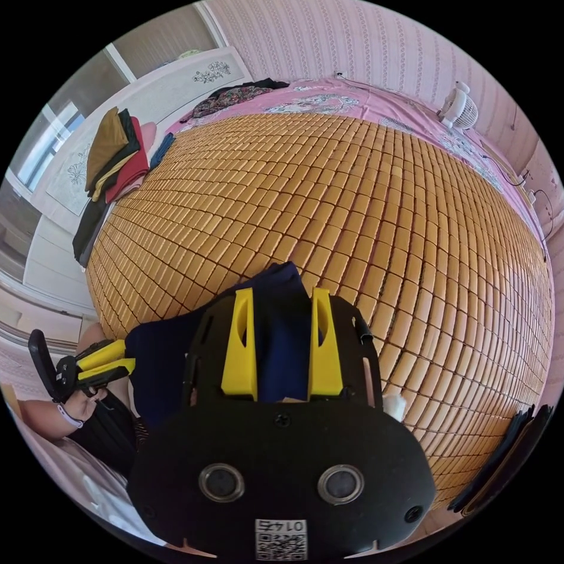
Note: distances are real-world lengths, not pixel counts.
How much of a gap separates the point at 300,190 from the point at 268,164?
12.4 centimetres

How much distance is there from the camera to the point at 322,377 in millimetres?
61

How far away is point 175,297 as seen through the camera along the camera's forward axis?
0.828 feet

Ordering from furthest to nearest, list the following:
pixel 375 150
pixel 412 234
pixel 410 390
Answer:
1. pixel 375 150
2. pixel 412 234
3. pixel 410 390

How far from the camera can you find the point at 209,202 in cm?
31.5

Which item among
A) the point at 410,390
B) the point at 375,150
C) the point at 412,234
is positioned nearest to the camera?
the point at 410,390

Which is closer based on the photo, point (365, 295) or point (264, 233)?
point (365, 295)

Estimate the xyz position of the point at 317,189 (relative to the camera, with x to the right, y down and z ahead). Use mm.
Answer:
(64, -167, 272)

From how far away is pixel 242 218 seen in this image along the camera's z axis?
28.1 cm

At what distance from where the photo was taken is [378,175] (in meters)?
0.260

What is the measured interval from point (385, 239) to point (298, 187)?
178 millimetres

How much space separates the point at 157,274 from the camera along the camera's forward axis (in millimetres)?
278

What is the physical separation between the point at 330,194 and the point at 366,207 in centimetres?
6.5

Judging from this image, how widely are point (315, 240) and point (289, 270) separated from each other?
0.062 meters

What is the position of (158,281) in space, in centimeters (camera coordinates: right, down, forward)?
(-23.7, -0.3, 27.1)

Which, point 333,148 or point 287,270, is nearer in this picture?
point 287,270

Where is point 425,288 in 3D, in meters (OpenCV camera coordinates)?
(0.200, 0.007, 0.181)

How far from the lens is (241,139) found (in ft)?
1.326

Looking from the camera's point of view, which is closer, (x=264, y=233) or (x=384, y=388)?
(x=384, y=388)

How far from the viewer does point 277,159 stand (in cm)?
32.5

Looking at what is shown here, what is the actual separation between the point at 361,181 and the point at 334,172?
0.056 meters

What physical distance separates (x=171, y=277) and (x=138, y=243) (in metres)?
0.197

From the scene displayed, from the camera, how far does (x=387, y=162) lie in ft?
0.883
